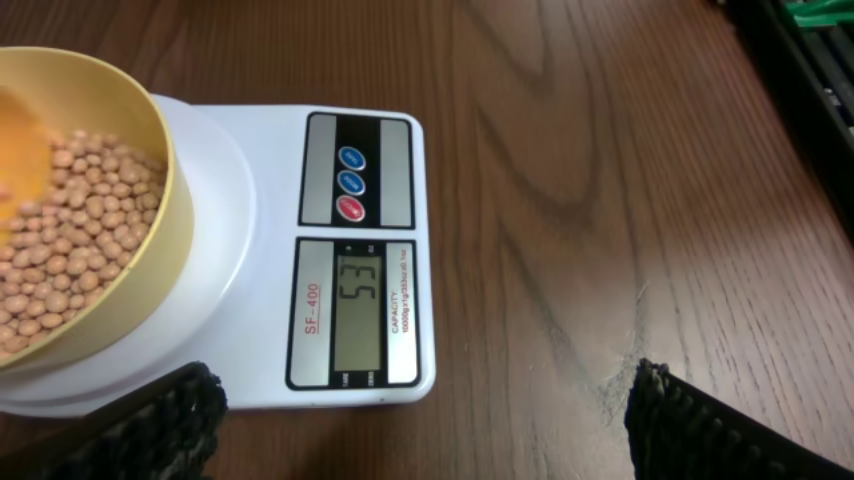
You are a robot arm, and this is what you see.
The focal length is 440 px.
I want to know how far the grey display seen at (x=360, y=268) is from the camera. (in centimetres)
Around 20.1 centimeters
I want to know how far the bowl seen at (x=72, y=88) is from the camera. (in centimetres)
Around 17.3 centimeters
I want to know how far the scale seen at (x=298, y=304) is from the camera. (in centimetres)
Around 18.8 centimeters
Tell me if the bowl seen at (x=72, y=88) is further right than the fingers. (yes/no)
No
Find the left/right offset of the scale seen at (x=298, y=304) relative to the tips of the gripper. (in centimetres)
Left by 5.7 centimeters
How far left or right should I steer the arm to line up with the grey display seen at (x=360, y=268) (centimetres)?
Left by 3.1 centimeters
From the end effector's own viewpoint, up or down to point at the bowl seen at (x=72, y=88)?
Up
